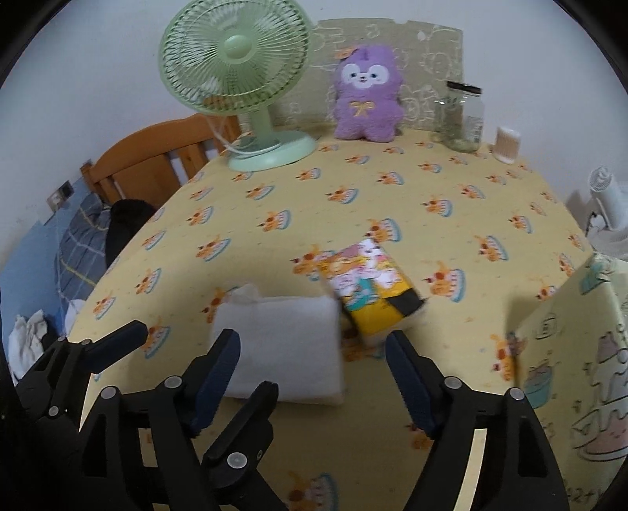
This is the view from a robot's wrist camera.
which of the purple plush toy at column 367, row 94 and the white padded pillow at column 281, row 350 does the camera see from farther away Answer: The purple plush toy.
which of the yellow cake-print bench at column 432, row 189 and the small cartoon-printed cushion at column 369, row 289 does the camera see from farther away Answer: The yellow cake-print bench.
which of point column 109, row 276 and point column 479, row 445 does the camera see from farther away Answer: Point column 109, row 276.
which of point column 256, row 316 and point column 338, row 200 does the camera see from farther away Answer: Point column 338, row 200.
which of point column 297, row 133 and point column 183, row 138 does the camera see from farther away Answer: Point column 183, row 138.
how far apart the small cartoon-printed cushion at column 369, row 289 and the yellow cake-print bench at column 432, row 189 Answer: About 0.206 m.
